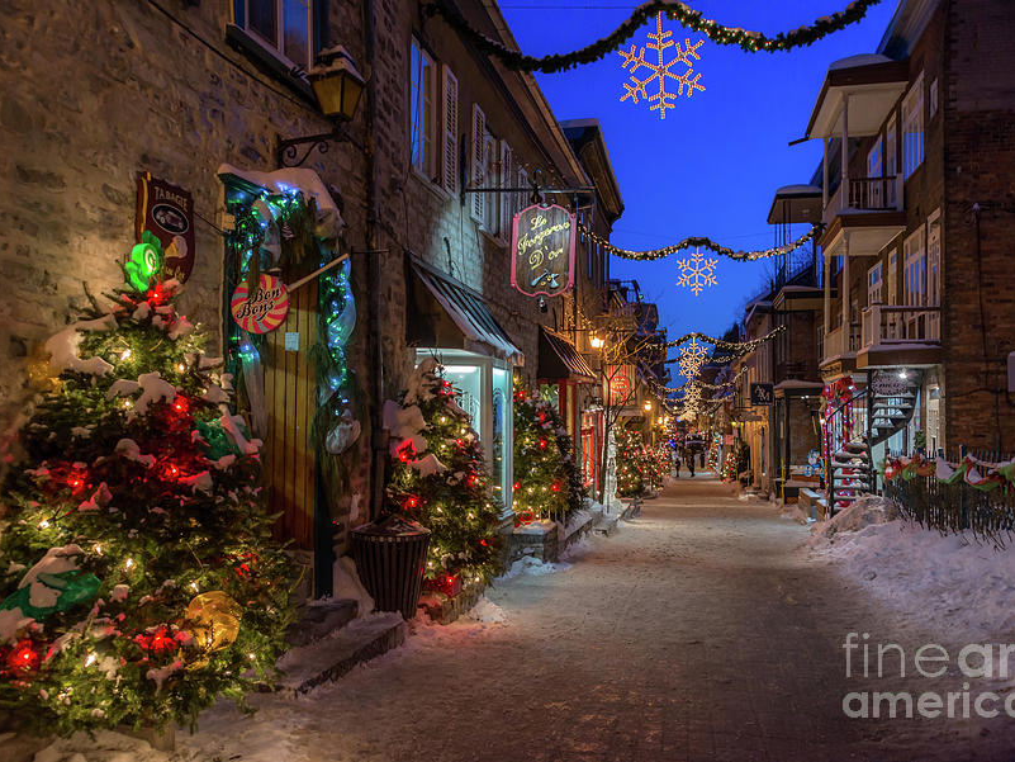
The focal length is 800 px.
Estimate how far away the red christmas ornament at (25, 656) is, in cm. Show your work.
Opposite edges: (6, 656), (40, 656)
Actual size ≈ 15.7 cm
Apparent size = 40 − 6 = 34 px
Distance from the camera = focal length × actual size ÷ apparent size = 800 × 15.7 ÷ 34 = 369.4 cm
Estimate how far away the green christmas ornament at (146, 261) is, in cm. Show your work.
Opposite edges: (159, 239), (130, 285)
Actual size ≈ 33.2 cm
Apparent size = √((159 − 130)² + (285 − 239)²) = 54 px
Distance from the camera = focal length × actual size ÷ apparent size = 800 × 33.2 ÷ 54 = 491.9 cm
